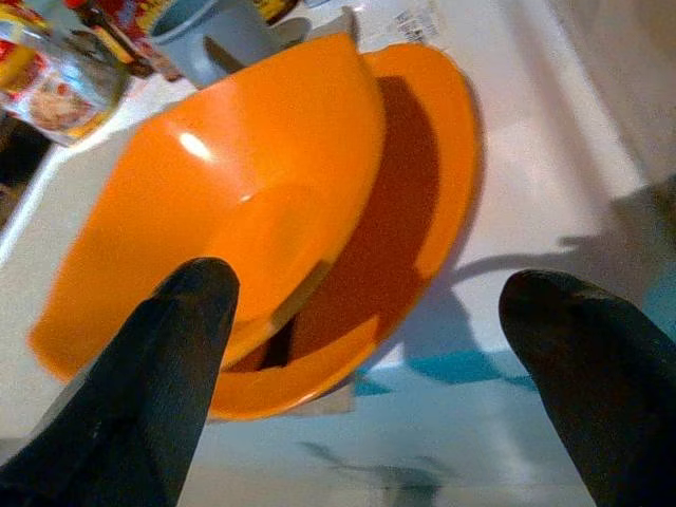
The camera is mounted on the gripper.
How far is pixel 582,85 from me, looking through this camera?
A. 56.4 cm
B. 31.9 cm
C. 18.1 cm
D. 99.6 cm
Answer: C
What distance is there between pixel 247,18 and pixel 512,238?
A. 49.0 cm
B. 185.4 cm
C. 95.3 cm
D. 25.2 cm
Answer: D
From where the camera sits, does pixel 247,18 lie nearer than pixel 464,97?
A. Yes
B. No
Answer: B
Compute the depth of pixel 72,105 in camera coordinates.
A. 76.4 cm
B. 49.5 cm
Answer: B
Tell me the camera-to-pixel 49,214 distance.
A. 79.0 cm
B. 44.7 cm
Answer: B
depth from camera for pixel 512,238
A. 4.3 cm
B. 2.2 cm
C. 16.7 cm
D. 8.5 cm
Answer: C
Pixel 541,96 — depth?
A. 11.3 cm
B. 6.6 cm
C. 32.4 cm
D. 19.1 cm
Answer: D
